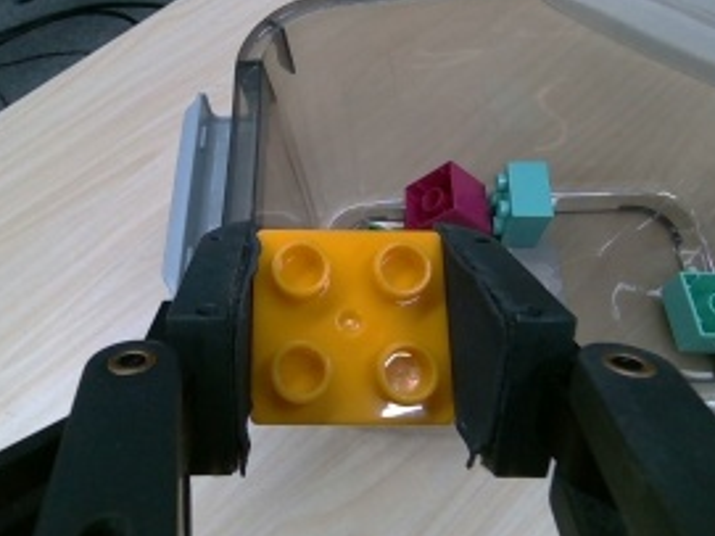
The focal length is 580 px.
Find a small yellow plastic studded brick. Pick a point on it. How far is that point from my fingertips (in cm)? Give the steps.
Where the fingertips would meet: pixel (344, 281), depth ≈ 11.4 cm
Small yellow plastic studded brick: pixel (352, 355), depth ≈ 9.1 cm
Forward = object depth - fingertip depth = 9.1 - 11.4 = -2.3 cm
Right of the fingertips ≈ -0.1 cm
Down from the fingertips ≈ 1.0 cm
Distance = sqrt(forward^2 + right^2 + down^2) = sqrt((-2.3)^2 + (-0.1)^2 + 1.0^2) = 2.5 cm
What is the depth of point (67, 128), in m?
0.389
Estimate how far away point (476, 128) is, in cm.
28.1
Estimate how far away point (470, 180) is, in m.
0.300
